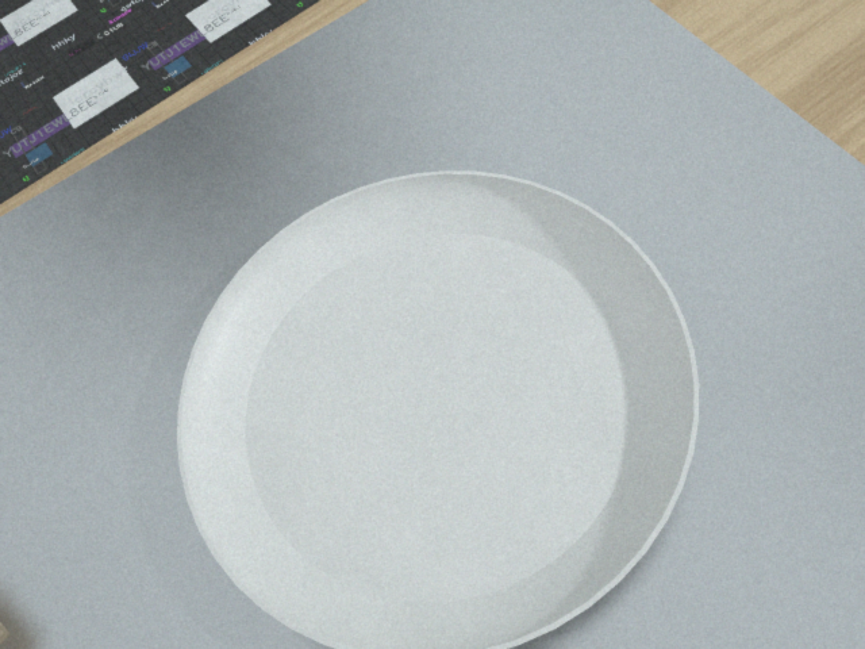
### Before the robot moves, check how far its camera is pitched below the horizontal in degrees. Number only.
61

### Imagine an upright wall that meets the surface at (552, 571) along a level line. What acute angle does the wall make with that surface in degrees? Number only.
64

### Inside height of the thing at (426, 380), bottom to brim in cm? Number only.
1.5

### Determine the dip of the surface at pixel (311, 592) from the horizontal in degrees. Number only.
31

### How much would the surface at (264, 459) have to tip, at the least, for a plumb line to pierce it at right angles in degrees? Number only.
0

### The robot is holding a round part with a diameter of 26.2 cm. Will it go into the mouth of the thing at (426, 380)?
No

